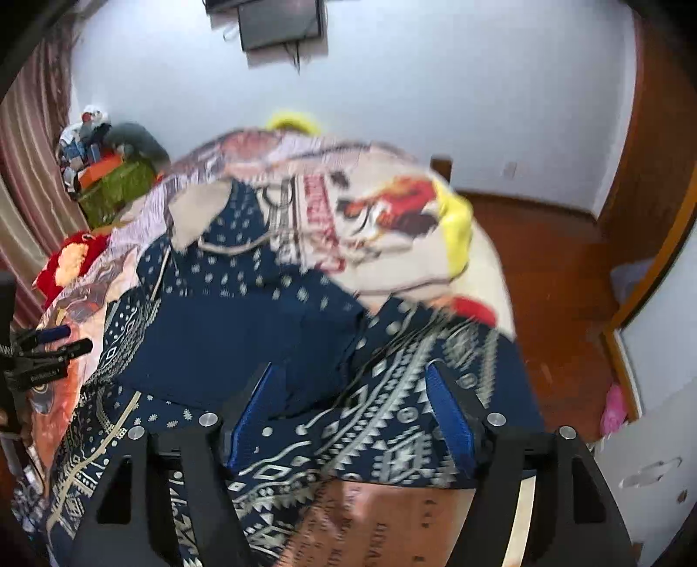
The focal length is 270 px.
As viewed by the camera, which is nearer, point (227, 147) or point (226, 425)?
point (226, 425)

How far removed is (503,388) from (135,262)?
0.601 m

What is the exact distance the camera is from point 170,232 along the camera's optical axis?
36.4 centimetres

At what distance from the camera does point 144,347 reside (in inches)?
10.66

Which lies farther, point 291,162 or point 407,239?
point 291,162

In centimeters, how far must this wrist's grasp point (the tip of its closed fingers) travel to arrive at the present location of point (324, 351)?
7.3

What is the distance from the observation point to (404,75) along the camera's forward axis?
96.4cm

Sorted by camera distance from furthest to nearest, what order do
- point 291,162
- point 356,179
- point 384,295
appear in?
point 291,162, point 356,179, point 384,295

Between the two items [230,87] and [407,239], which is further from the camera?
[230,87]

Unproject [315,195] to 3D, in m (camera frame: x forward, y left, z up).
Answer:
(0.415, 0.059, 0.162)

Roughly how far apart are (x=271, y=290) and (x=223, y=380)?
0.109m

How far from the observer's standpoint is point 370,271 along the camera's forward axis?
312mm

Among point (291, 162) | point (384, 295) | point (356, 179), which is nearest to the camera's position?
point (384, 295)

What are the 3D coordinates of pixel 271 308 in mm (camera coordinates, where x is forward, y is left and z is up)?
(267, 82, -14)

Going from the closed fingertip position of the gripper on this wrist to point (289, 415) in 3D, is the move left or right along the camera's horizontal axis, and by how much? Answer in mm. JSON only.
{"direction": "left", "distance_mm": 49}

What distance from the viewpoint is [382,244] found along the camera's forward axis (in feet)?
1.128

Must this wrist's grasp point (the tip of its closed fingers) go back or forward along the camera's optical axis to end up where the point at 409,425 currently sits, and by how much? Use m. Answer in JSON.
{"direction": "forward", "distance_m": 0.042}

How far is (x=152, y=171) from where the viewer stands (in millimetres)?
1282

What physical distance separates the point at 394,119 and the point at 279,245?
1226mm

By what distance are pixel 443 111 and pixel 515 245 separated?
2.595 feet

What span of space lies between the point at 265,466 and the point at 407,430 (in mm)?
108

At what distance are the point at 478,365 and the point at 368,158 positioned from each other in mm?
463

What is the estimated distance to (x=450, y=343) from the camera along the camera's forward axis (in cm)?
21.2

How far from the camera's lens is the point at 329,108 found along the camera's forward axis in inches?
44.57

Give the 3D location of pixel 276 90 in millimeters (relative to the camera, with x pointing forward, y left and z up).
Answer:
(1044, 383, 1045)

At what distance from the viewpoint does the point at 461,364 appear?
202 millimetres

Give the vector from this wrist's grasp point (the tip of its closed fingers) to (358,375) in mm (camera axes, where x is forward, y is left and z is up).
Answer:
(68, -4, -25)
